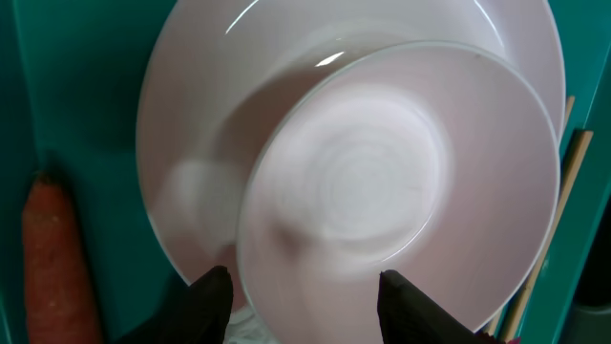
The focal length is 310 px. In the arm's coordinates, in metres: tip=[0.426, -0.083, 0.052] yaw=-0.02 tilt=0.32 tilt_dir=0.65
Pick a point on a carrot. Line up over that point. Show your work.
Carrot: pixel (60, 301)
Spot straight below the gripper: (277, 221)
Offset right in the image ≈ -0.084 m
Offset up in the image ≈ -0.020 m
Image right, in the arm's axes = (cos(yaw), sin(yaw)) = (cos(-0.02), sin(-0.02)) = (1.000, -0.020)
Image up, in the arm's axes = (-sin(yaw), cos(yaw)) = (0.020, 1.000)
Move = offset right × image right + offset up × image up = -0.084 × (1.000, -0.020) + (-0.020) × (0.020, 1.000) = (-0.084, -0.018) m
New position = tip + move = (0.426, -0.083) + (-0.084, -0.018) = (0.342, -0.101) m
Length of the move = √((-0.084)² + (-0.018)²) = 0.086 m
Lined up to begin with (within 0.02 m)? 0.086 ≥ 0.02, so no
